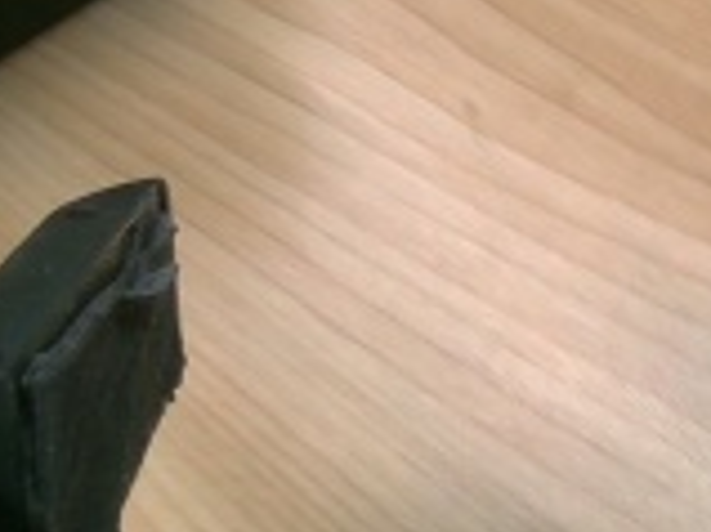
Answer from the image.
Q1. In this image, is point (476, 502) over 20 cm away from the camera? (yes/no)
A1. No

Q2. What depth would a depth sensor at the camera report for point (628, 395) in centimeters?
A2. 14.4 cm

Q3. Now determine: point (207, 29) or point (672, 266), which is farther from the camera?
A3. Point (207, 29)

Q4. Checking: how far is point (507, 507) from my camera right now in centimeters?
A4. 13.6 cm

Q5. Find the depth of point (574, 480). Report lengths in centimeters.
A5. 13.8 cm

